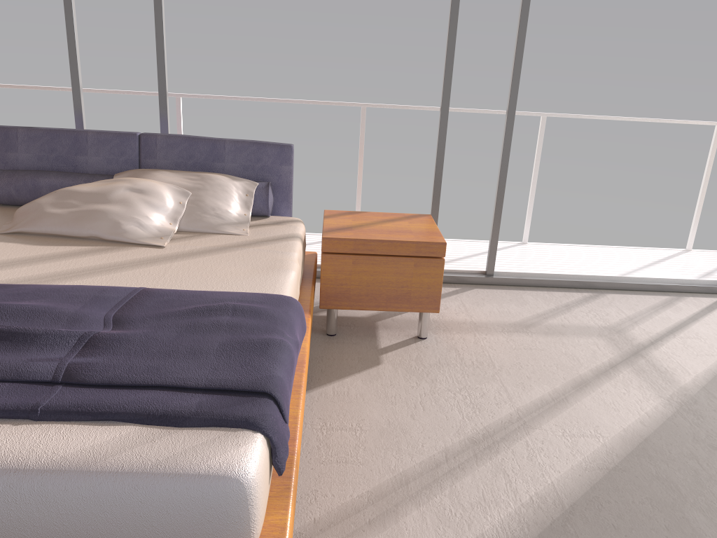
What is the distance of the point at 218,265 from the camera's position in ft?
8.54

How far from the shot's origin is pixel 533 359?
3202 millimetres

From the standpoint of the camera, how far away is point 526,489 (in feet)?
7.32

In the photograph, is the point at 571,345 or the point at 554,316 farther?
the point at 554,316

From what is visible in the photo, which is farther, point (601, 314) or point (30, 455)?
point (601, 314)

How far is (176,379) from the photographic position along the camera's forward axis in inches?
65.6

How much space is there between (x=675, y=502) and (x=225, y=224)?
7.35 ft

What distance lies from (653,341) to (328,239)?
1.93m

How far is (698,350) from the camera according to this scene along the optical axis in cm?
340

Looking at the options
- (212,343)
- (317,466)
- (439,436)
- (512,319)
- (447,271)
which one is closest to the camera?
(212,343)

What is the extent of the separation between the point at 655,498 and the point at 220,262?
1900 millimetres

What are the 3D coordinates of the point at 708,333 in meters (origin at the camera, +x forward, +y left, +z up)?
(3.63, -2.04, -0.38)

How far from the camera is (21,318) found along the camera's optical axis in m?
1.95

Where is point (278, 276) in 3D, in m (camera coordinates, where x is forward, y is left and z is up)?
(2.52, 0.33, -0.03)

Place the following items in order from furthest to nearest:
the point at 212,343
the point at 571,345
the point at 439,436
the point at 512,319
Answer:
1. the point at 512,319
2. the point at 571,345
3. the point at 439,436
4. the point at 212,343

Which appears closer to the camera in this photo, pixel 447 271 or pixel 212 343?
pixel 212 343

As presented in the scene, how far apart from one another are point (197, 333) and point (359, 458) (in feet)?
2.74

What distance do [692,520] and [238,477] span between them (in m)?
1.64

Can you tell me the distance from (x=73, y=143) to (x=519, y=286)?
2881 mm

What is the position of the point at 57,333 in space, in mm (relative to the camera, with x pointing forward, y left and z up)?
(1806, 877, -188)

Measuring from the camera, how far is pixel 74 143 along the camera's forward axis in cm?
337

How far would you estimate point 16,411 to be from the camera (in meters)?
1.50

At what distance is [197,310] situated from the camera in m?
2.06
